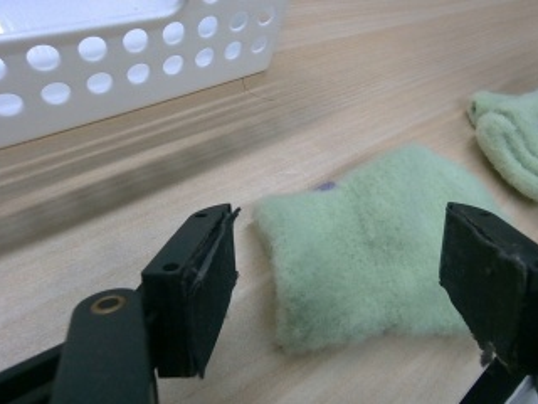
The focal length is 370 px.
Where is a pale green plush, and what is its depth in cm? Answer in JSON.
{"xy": [352, 236], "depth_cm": 14.1}
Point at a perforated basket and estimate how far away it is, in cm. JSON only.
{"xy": [66, 63], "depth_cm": 12.0}
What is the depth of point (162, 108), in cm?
16.6
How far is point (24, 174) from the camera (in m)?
0.131
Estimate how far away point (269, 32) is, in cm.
17.3
